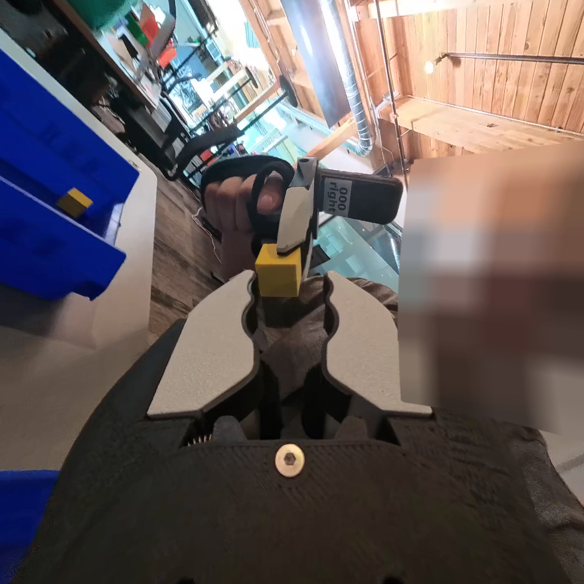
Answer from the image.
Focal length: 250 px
Compare the depth of pixel [138, 431] and the cube at [278, 273]. Which is farther?
(A) pixel [138, 431]
(B) the cube at [278, 273]
Answer: B
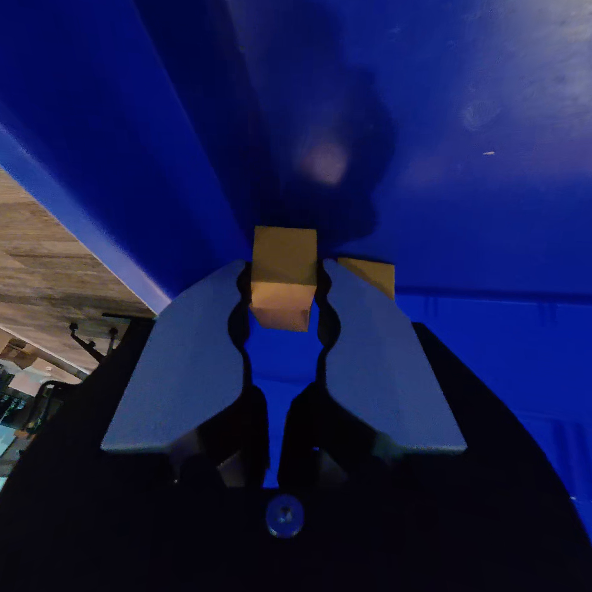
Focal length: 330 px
Compare the depth of the small yellow block at [283, 254] and the blue bin at [489, 61]. Which is farther?
(A) the small yellow block
(B) the blue bin
Answer: A
